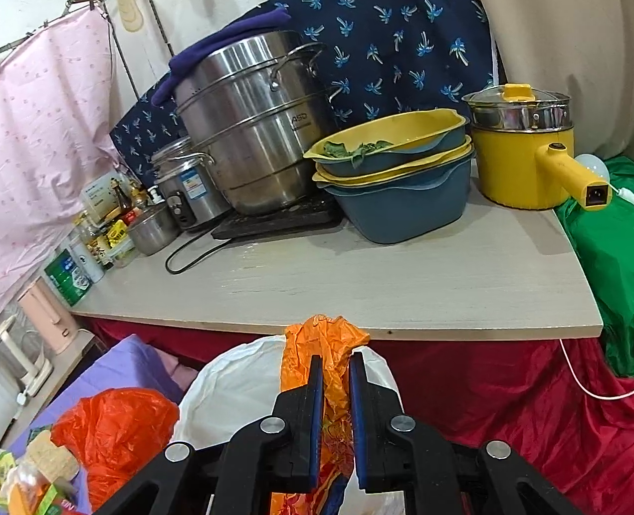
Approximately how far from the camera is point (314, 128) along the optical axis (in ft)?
1.670

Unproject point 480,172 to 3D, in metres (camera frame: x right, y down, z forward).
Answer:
(0.246, -0.137, 0.415)

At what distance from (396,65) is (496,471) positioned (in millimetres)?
781

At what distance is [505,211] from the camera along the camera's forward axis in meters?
0.389

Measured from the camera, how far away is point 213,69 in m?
0.407

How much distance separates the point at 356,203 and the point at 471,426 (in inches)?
20.09

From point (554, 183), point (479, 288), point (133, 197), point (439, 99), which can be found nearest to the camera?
point (479, 288)

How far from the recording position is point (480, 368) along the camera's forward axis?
0.412m

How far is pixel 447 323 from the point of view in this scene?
10.38 inches

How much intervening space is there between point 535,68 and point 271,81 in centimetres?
47.5

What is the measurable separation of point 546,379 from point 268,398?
46.0 cm

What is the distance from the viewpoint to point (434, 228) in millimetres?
401

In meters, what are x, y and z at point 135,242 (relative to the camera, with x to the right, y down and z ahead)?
(-0.571, -0.060, 0.856)

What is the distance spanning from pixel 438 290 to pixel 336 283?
128 mm

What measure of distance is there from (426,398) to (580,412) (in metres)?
0.295

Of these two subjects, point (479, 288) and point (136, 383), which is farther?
point (136, 383)

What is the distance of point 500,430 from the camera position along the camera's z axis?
47.1cm

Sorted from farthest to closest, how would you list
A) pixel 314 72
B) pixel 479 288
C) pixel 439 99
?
1. pixel 439 99
2. pixel 314 72
3. pixel 479 288

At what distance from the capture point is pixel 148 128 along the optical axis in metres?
1.003

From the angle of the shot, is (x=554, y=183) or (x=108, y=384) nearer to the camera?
(x=554, y=183)

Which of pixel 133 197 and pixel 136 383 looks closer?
pixel 136 383

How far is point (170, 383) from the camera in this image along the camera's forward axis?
54.5 centimetres

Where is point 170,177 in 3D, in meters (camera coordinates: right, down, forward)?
(-0.388, -0.219, 0.737)
